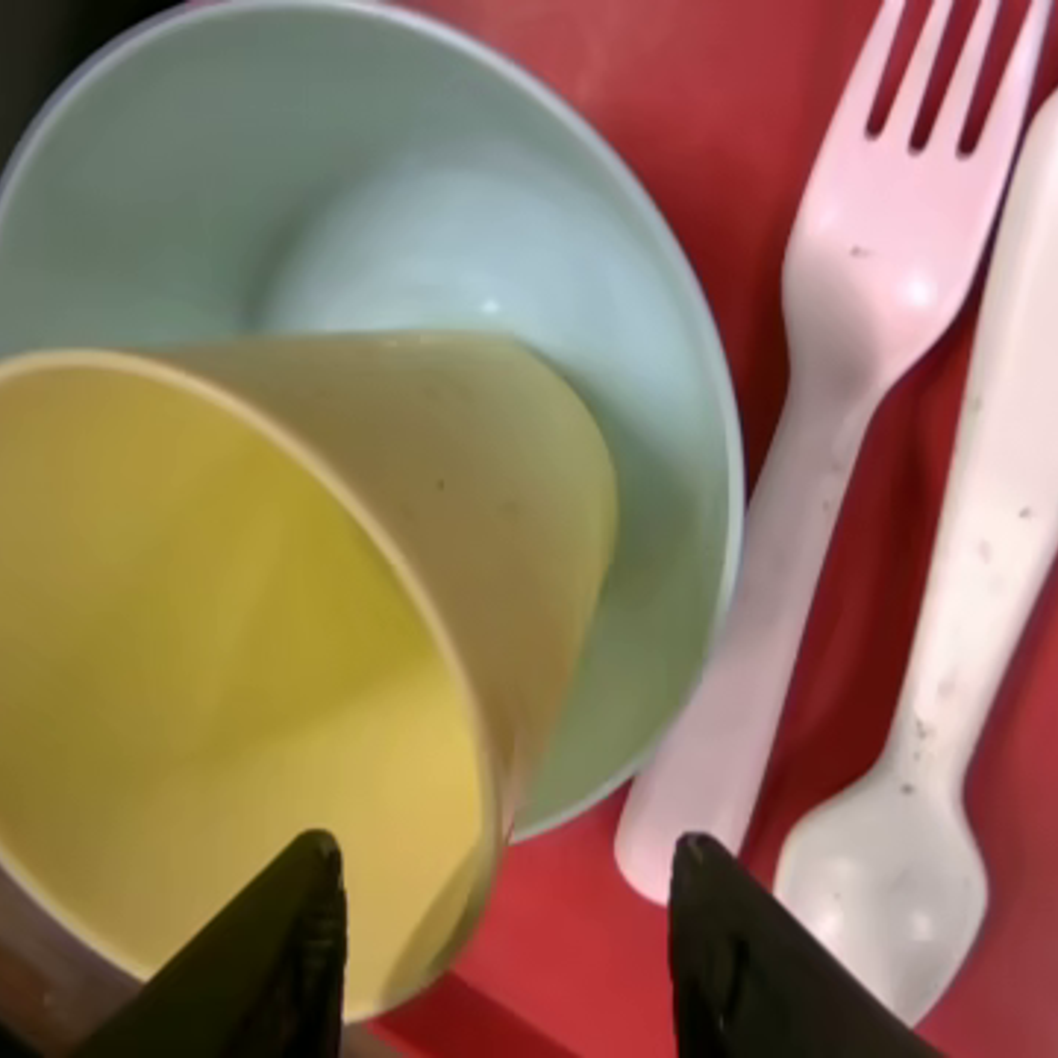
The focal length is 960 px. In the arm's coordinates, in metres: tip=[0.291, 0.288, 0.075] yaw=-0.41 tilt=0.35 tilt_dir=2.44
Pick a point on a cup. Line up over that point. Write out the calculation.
Cup: at (251, 545)
Where the gripper would land: (503, 876)
Offset right in the picture ≈ -0.057 m
Offset up in the picture ≈ 0.012 m
Picture right, in the arm's axes = (cos(yaw), sin(yaw)) = (cos(-0.41), sin(-0.41)) = (0.917, -0.399)
Picture up, in the arm's axes = (-sin(yaw), cos(yaw)) = (0.399, 0.917)
Move = offset right · picture right + offset up · picture up = -0.057 · (0.917, -0.399) + 0.012 · (0.399, 0.917) = (-0.047, 0.034) m
Target = tip + move = (0.291, 0.288) + (-0.047, 0.034) = (0.244, 0.322) m
Length of the move = √((-0.047)² + 0.034²) = 0.058 m
Lined up before moving (within 0.02 m)? 0.058 ≥ 0.02, so no
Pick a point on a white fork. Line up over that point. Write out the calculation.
White fork: at (897, 216)
Where the gripper would land: (503, 876)
Offset right in the picture ≈ 0.031 m
Offset up in the picture ≈ 0.062 m
Picture right, in the arm's axes = (cos(yaw), sin(yaw)) = (cos(-0.41), sin(-0.41)) = (0.917, -0.399)
Picture up, in the arm's axes = (-sin(yaw), cos(yaw)) = (0.399, 0.917)
Move = offset right · picture right + offset up · picture up = 0.031 · (0.917, -0.399) + 0.062 · (0.399, 0.917) = (0.053, 0.044) m
Target = tip + move = (0.291, 0.288) + (0.053, 0.044) = (0.344, 0.332) m
Length of the move = √(0.053² + 0.044²) = 0.069 m
Lined up before moving (within 0.02 m)? 0.069 ≥ 0.02, so no
